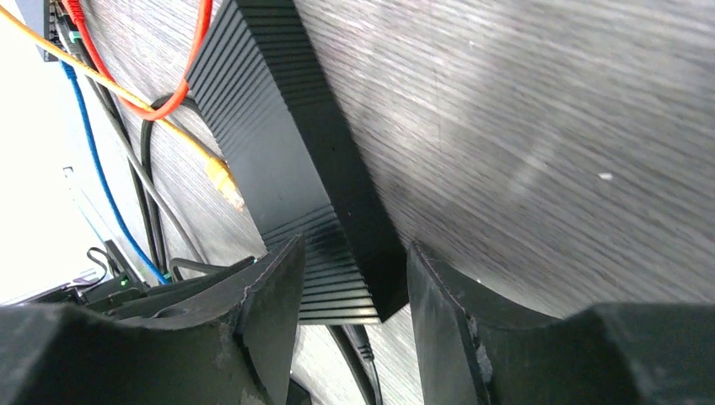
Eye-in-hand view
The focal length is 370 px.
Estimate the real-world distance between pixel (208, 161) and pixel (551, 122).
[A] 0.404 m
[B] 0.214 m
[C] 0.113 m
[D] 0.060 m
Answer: [B]
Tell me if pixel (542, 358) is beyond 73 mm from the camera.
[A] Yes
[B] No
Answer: [B]
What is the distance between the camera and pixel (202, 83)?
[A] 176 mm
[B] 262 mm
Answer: [A]
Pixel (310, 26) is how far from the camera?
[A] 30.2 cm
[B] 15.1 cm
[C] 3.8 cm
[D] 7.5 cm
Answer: [B]
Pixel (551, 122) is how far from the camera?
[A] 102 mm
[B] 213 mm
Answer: [A]
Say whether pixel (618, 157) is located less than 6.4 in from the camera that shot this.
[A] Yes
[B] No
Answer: [A]
